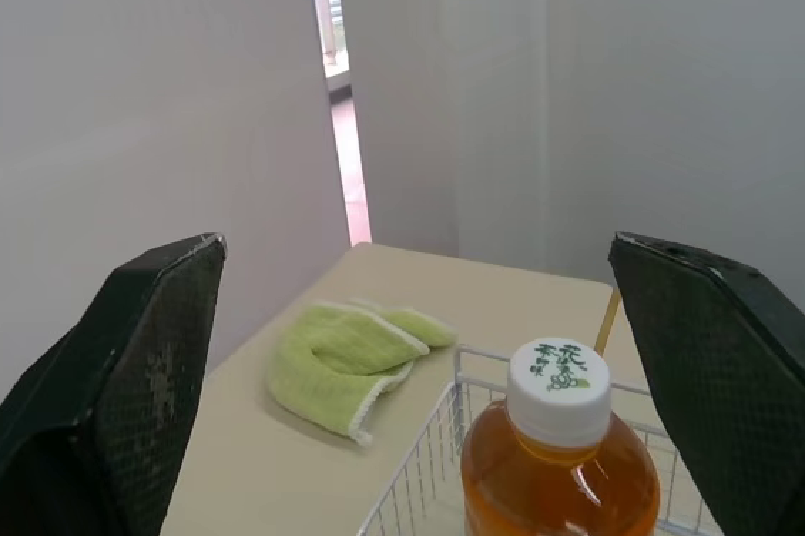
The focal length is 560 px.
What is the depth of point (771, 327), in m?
0.064
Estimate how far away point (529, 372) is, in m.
0.167
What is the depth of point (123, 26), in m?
0.578
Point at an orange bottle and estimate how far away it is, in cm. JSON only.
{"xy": [556, 466], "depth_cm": 17.4}
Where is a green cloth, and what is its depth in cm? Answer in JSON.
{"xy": [344, 355], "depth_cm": 54.2}
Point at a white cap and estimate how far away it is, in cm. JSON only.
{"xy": [559, 384], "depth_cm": 16.2}
